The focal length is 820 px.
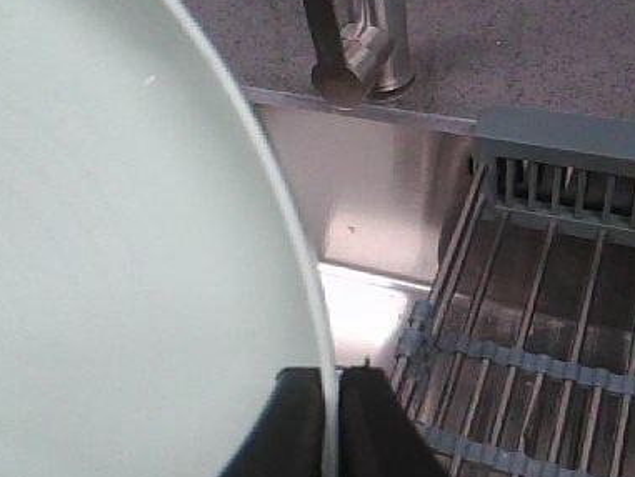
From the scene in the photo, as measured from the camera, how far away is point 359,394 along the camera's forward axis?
105mm

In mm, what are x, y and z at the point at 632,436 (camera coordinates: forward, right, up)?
(491, 187, -118)

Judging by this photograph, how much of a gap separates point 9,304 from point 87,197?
0.028m

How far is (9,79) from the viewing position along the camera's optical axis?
15.2 centimetres

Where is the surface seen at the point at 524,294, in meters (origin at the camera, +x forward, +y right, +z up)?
(0.581, 0.146, -0.040)

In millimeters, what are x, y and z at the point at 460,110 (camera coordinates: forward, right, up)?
(585, 103, 92)

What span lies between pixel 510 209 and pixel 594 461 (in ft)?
0.624

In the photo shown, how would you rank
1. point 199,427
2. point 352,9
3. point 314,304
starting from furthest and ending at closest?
1. point 352,9
2. point 199,427
3. point 314,304

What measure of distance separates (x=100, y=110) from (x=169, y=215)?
0.022 m

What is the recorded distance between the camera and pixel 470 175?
59.6 centimetres

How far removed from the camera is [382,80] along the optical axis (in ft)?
1.953

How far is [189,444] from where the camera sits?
146mm

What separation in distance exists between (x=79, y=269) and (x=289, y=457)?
3.01 inches

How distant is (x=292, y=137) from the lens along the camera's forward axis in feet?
2.157

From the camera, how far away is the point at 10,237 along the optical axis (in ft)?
0.513

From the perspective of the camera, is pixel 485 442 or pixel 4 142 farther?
pixel 485 442

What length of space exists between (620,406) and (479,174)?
18.4 centimetres

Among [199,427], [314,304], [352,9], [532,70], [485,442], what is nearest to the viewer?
[314,304]

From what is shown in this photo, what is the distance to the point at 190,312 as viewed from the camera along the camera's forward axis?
0.476 ft

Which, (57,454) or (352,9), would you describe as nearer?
(57,454)

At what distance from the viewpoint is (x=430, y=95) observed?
601mm

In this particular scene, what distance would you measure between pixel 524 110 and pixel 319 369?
490mm
